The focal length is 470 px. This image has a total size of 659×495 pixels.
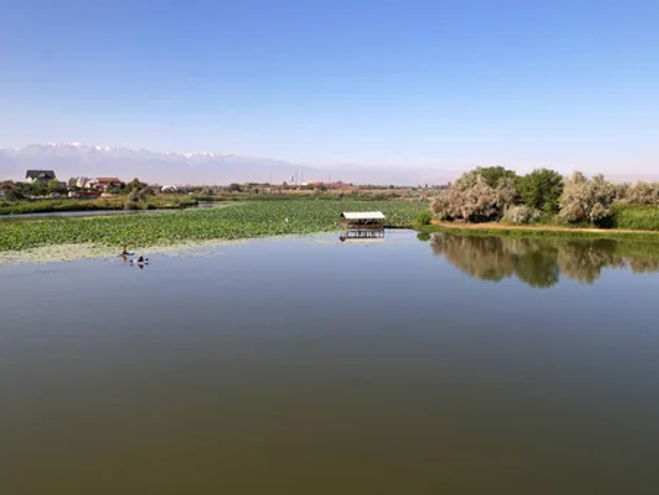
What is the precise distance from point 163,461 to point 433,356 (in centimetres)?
1019

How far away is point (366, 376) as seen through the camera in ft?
52.1

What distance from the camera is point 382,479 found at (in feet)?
34.3

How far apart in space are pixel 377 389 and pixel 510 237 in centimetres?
4806

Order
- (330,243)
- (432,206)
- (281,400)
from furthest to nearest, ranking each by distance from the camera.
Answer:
1. (432,206)
2. (330,243)
3. (281,400)

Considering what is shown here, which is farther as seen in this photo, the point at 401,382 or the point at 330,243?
the point at 330,243

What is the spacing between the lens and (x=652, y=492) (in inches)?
385

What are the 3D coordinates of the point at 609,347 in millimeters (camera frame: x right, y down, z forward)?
(11470, 4082, 18622)

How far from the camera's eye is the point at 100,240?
50.2 m

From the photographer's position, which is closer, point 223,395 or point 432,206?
point 223,395

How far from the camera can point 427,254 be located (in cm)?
4385

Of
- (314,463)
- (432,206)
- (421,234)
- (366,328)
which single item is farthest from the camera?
(432,206)

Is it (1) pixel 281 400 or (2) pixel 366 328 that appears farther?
(2) pixel 366 328

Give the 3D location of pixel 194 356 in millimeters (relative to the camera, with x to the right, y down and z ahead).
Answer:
(-5025, 4070, 17884)

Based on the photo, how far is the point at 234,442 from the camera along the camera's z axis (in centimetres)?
1207

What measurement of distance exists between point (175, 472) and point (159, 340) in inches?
376

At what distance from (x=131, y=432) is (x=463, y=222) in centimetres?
6352

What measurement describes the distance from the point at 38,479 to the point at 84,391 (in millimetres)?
4539

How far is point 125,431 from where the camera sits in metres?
12.8

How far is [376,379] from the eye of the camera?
15.6m

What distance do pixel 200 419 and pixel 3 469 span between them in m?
4.42

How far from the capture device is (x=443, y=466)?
1089 centimetres

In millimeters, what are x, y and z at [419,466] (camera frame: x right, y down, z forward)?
(2109, 5122, 10903)
